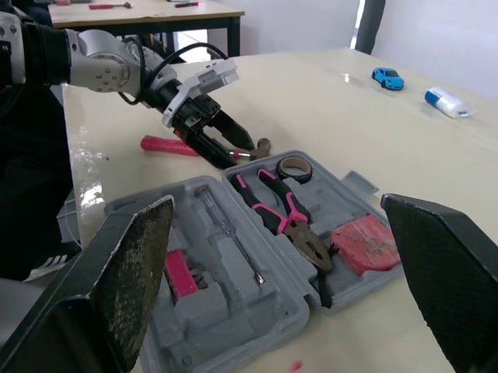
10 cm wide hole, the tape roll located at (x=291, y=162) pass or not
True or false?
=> true
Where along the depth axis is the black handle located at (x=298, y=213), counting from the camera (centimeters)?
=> 29.8 cm
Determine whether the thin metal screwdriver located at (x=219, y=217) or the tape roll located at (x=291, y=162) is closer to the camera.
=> the thin metal screwdriver
